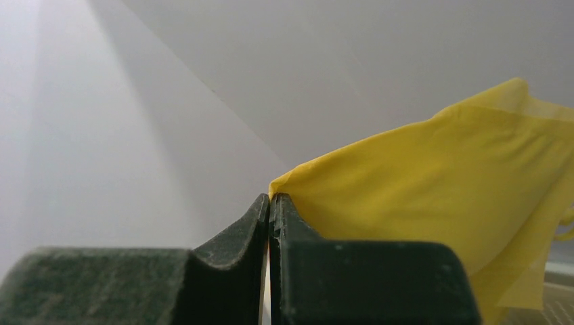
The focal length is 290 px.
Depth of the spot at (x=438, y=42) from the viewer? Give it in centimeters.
around 30.8 centimeters
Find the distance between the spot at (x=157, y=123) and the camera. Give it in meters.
around 0.670 meters
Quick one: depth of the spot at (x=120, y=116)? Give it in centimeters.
around 63.8 centimeters
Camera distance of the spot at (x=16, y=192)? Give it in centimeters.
around 55.5 centimeters
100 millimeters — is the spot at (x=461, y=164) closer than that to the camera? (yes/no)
no
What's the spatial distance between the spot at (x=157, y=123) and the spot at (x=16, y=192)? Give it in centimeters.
around 28.9 centimeters
